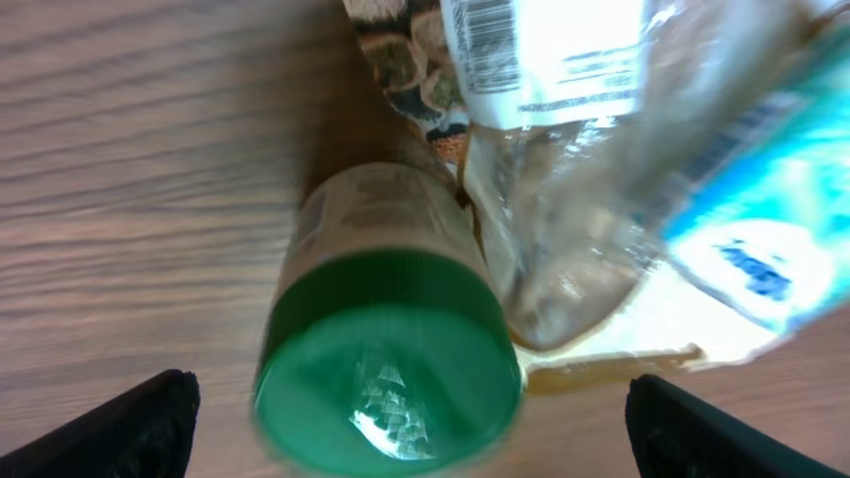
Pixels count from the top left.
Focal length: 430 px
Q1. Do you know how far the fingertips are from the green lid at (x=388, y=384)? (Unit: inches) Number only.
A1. 0.3

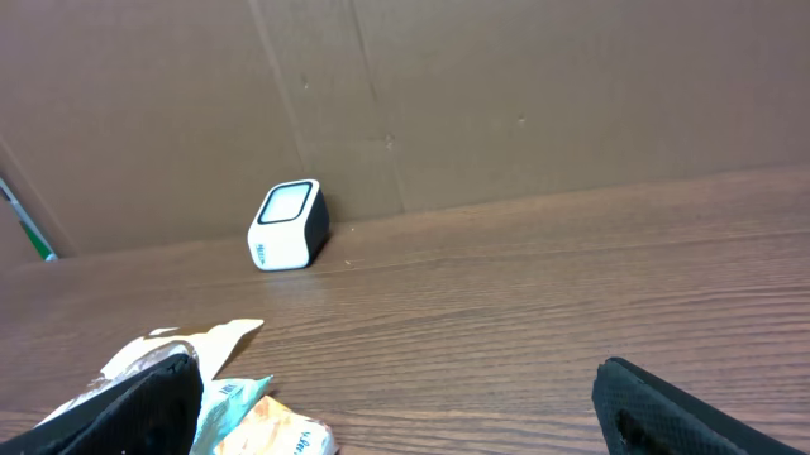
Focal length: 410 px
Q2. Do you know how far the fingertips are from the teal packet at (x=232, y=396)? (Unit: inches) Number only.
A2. 11.9

